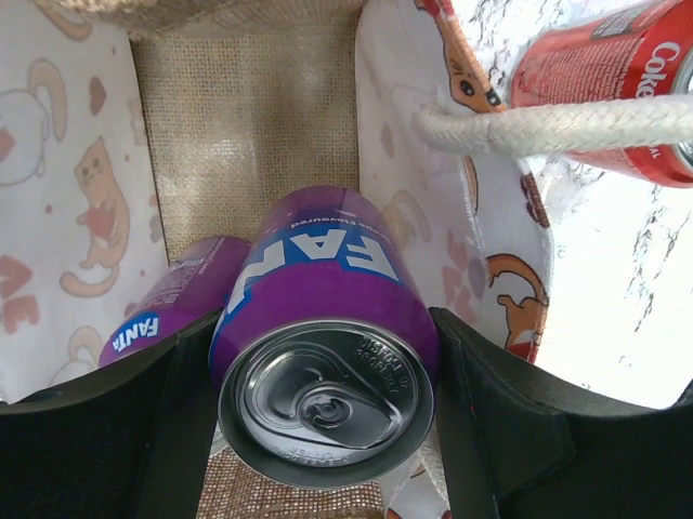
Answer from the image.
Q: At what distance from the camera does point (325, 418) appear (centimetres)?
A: Approximately 10.6 centimetres.
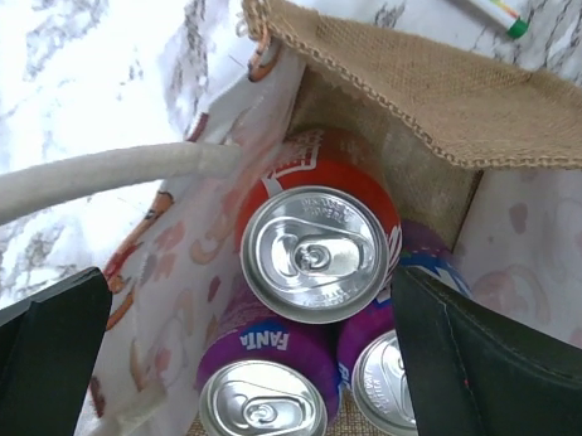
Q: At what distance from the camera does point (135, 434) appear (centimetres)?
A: Approximately 18.7 centimetres.
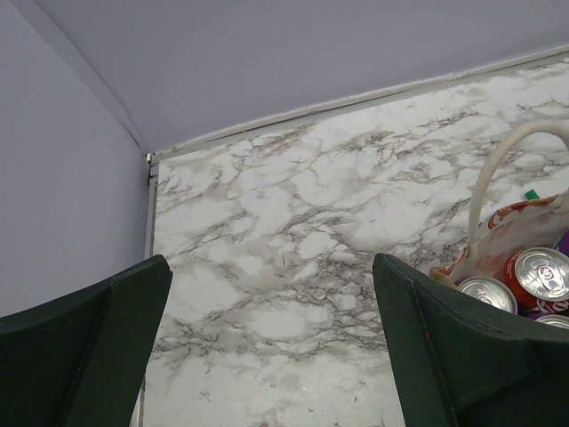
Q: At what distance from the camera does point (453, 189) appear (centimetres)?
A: Approximately 51.9 centimetres.
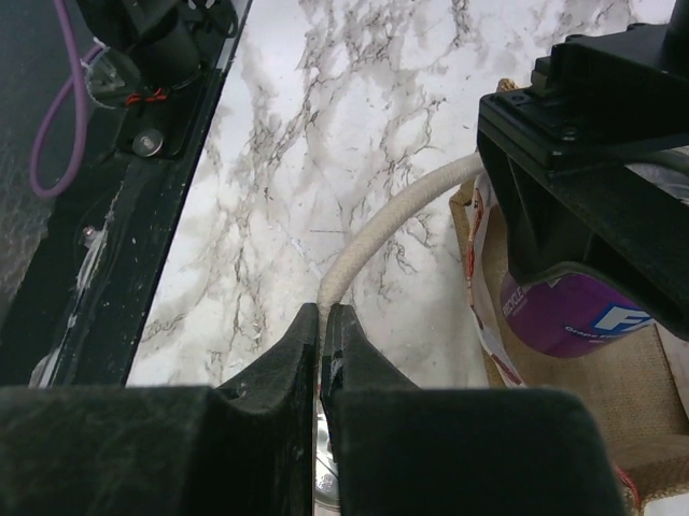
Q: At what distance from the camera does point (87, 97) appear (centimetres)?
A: Approximately 43.8 centimetres.
